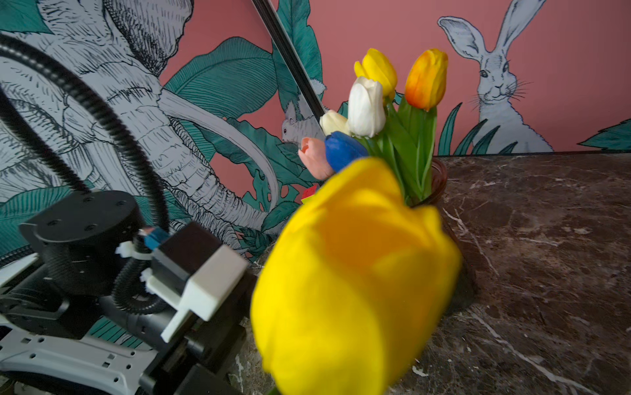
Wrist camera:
[INFO] depth diff the surface at x=568, y=199 - the surface at x=566, y=291: 0.074 meters.
[INFO] measured distance the surface at x=189, y=307 to the surface at x=566, y=291: 0.435 meters.
[INFO] direct distance the surface at x=220, y=249–the surface at x=474, y=224: 0.465 meters.
[INFO] farther one between the surface at x=527, y=121 and the surface at x=189, y=307: The surface at x=527, y=121.
[INFO] the surface at x=474, y=224 observed depth: 0.418 meters.
[INFO] camera range to the surface at x=565, y=178: 0.388 meters.
[INFO] the surface at x=568, y=199 ↔ the surface at x=527, y=121 distance: 0.183 meters.
[INFO] the surface at x=220, y=249 range from camera: 0.121 meters.
